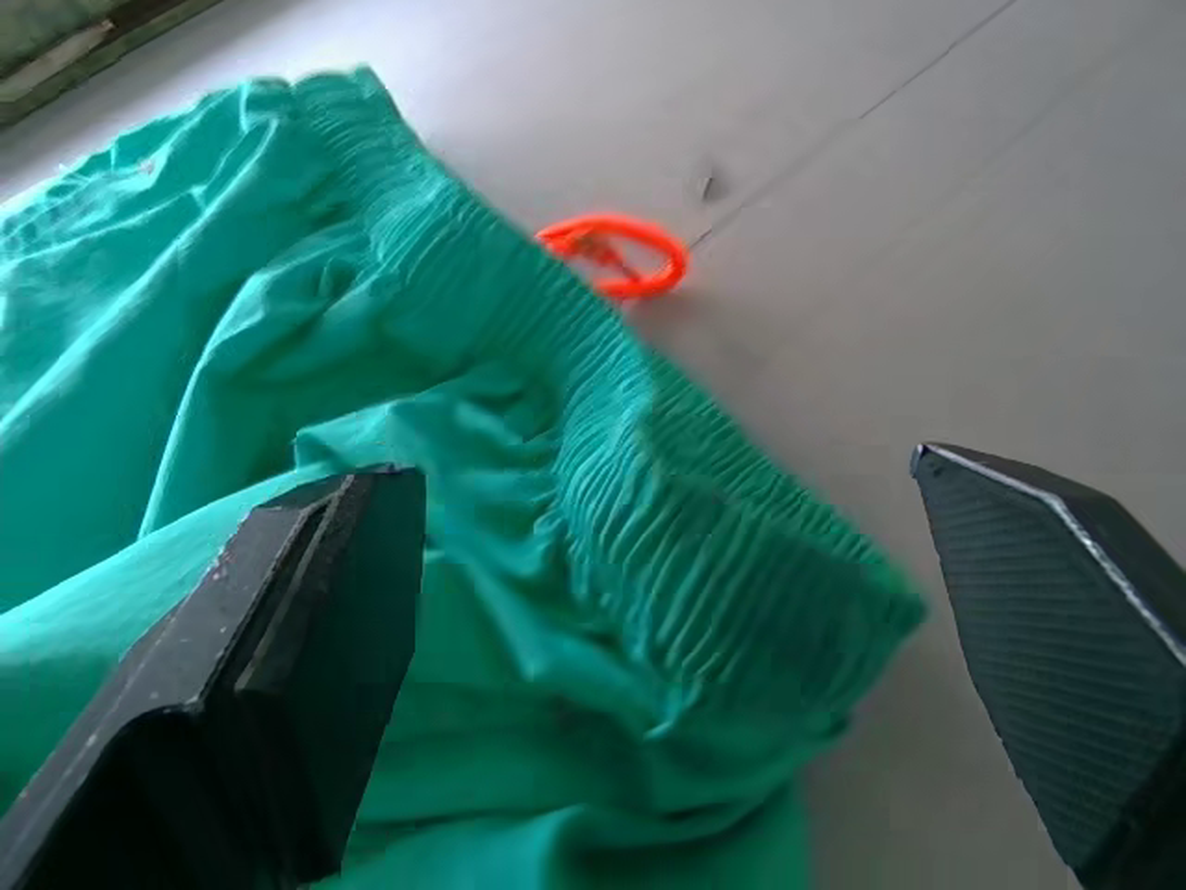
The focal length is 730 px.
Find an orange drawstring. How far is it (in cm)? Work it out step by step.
Position in the image: (616, 256)
Opposite edges: (580, 216), (670, 291)
Size in the image = √((670 − 580)² + (291 − 216)²) = 117 px
Real size ≈ 3.0 cm
Depth = focal length × real size ÷ size in the image = 730 × 3.0 ÷ 117 = 18.7 cm
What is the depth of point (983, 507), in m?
0.09
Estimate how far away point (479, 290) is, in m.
0.13
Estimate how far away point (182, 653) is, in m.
0.06
